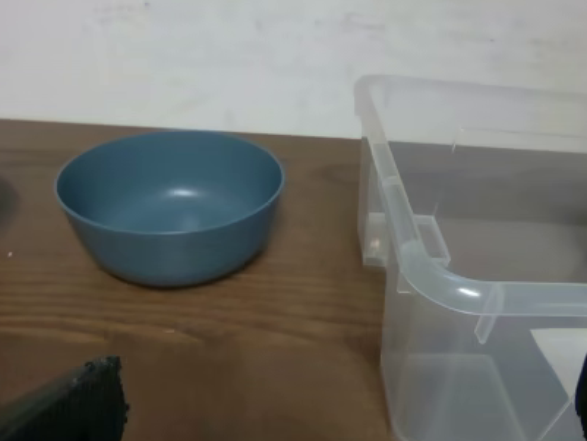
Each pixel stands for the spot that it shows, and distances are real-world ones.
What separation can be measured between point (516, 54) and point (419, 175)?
247mm

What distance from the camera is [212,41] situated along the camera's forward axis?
21.62 inches

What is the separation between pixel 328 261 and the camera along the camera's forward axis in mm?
390

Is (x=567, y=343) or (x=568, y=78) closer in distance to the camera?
(x=567, y=343)

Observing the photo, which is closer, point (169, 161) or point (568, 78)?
point (169, 161)

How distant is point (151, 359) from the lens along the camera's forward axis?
0.30 metres

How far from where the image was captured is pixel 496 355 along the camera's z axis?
19.0 centimetres

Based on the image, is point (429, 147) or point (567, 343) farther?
point (429, 147)

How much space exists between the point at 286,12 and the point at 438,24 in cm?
17.2

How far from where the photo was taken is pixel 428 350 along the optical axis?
19.6 centimetres

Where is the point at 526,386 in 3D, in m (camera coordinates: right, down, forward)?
(0.103, 0.073, 0.202)

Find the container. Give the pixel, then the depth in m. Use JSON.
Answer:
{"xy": [457, 292], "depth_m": 0.173}

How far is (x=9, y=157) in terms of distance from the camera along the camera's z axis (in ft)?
1.70

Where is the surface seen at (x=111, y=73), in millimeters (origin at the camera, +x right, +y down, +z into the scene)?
(-212, -172, 576)

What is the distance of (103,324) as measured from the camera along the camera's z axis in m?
0.33

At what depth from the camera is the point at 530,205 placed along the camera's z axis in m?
0.43

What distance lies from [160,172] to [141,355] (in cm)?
18.3

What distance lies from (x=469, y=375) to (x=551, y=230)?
29.4 cm
